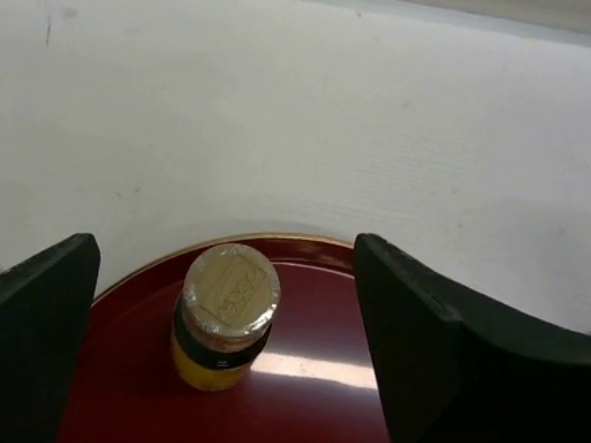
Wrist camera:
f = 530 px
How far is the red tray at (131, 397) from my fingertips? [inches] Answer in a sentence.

It's 6.6 inches.

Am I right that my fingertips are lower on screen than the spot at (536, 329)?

No.

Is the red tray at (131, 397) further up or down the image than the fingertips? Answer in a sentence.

The red tray at (131, 397) is further down in the image.

